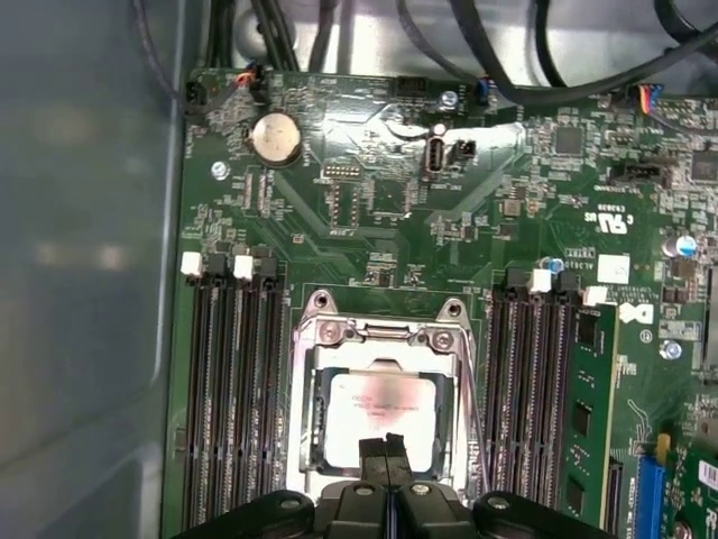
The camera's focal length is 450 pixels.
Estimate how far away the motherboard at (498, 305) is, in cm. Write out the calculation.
Real span ≈ 22.6 cm
Edge pixels: (175, 304), (710, 306)
Span in the image = sqrt((710 - 175)^2 + (306 - 304)^2) = 535 px
Distance = focal length * real span / span in the image = 450 * 22.6 / 535 = 19.0 cm
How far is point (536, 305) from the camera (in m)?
0.182
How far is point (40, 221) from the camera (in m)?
0.112
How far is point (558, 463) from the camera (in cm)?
18.6
